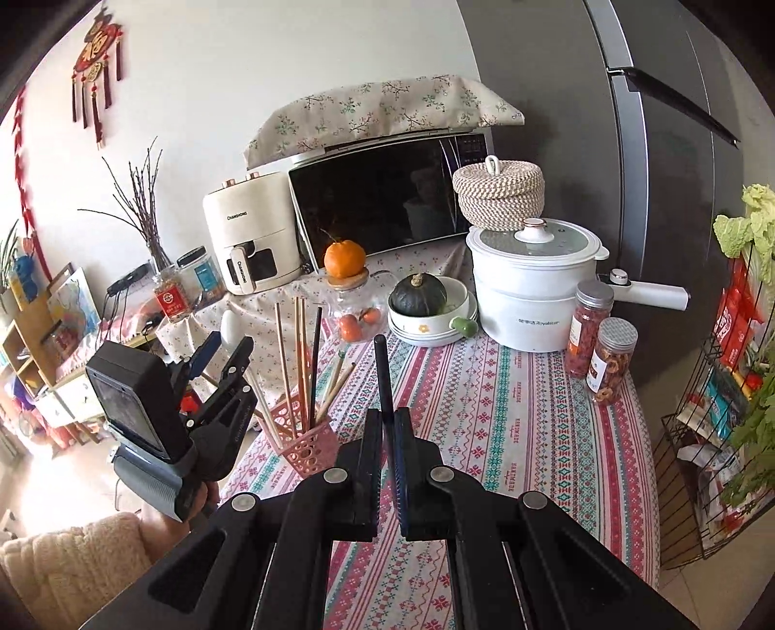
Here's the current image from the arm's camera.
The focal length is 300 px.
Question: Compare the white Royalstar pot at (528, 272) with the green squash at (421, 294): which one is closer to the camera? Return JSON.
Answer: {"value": "white Royalstar pot"}

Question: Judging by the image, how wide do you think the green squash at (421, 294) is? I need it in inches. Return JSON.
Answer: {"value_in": 4.0}

